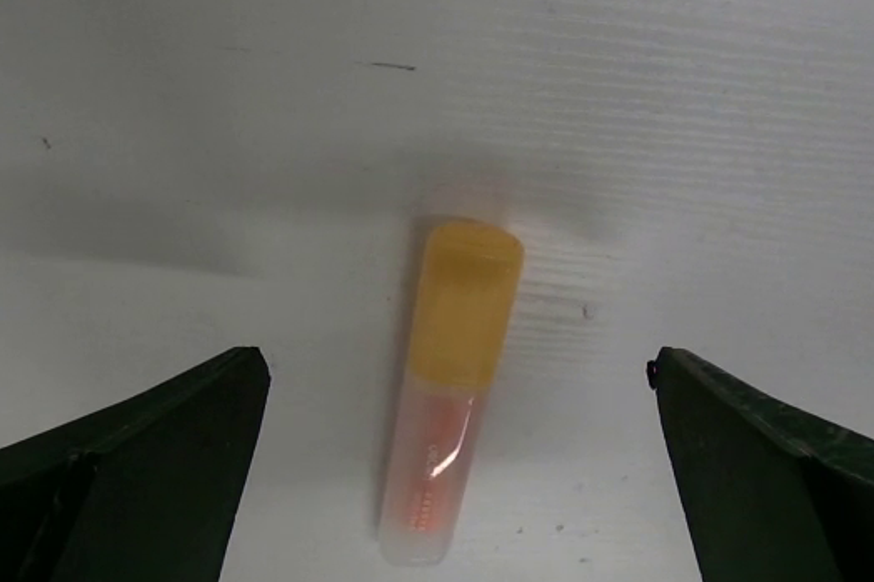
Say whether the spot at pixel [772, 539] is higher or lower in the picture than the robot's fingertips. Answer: The spot at pixel [772, 539] is lower in the picture.
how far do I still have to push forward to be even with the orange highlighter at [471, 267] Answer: Along the tool axis, the orange highlighter at [471, 267] sits beyond the tool tip by 18 mm.
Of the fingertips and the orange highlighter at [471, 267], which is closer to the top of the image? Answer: The orange highlighter at [471, 267] is closer to the top edge than the fingertips.
